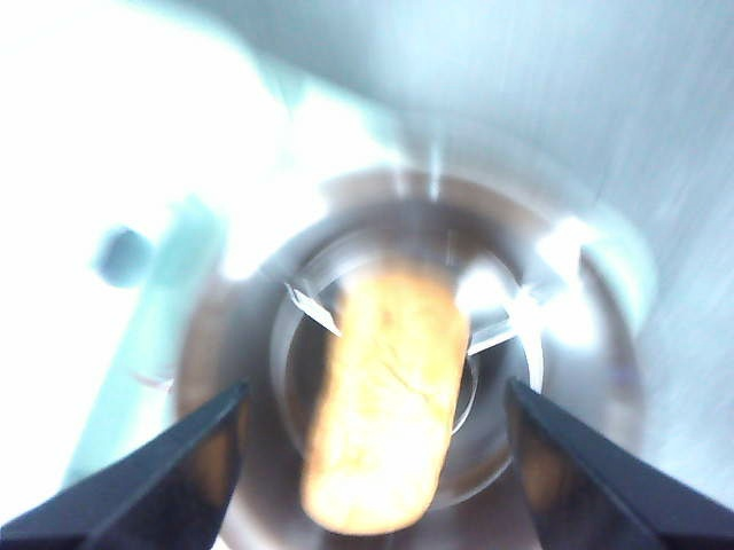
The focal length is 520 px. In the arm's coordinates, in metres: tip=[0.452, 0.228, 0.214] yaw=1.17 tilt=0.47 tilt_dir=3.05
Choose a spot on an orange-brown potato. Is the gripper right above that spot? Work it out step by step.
Orange-brown potato: pixel (385, 395)
Going straight down, the gripper lands at: (399, 375)
Gap right in the picture ≈ -0.005 m
Gap up in the picture ≈ -0.006 m
Picture right, in the arm's axes = (cos(yaw), sin(yaw)) = (cos(1.17), sin(1.17)) = (0.390, 0.921)
Picture up, in the arm's axes = (-sin(yaw), cos(yaw)) = (-0.921, 0.390)
Move = gap right × picture right + gap up × picture up = -0.005 × (0.390, 0.921) + (-0.006) × (-0.921, 0.390) = (0.004, -0.007) m
Goal = tip + move = (0.452, 0.228) + (0.004, -0.007) = (0.456, 0.221) m
Length of the move = √(0.004² + (-0.007)²) = 0.008 m
Lined up (within 0.02 m)? 0.008 < 0.02, so yes
